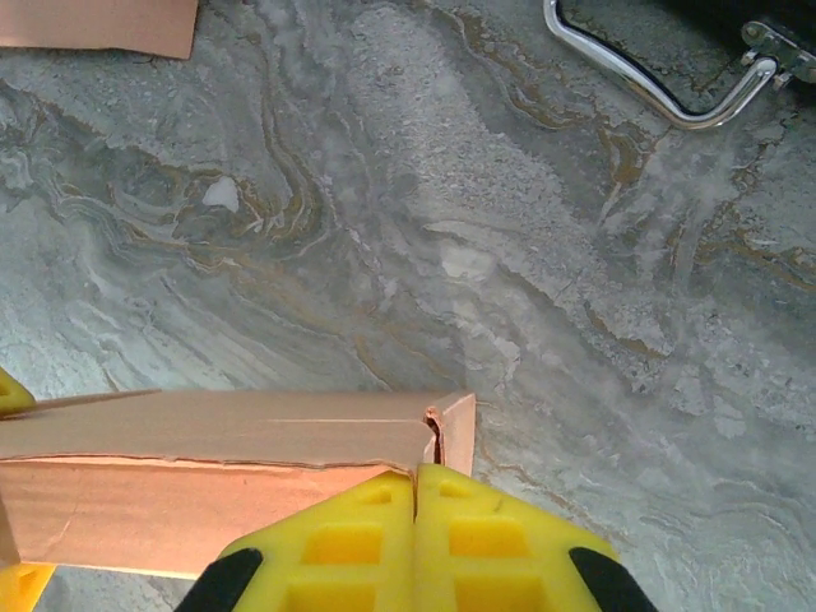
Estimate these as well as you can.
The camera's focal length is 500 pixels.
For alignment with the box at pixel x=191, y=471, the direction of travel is left.
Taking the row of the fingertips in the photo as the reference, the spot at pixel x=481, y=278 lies above it.
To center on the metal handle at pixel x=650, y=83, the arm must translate right.
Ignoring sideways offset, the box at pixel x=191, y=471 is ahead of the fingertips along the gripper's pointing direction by 1.7 cm.
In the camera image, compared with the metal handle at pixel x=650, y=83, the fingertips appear lower.
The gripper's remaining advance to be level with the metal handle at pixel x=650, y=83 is 16.9 cm.
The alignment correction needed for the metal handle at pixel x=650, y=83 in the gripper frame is 10.6 cm right and 6.8 cm up.
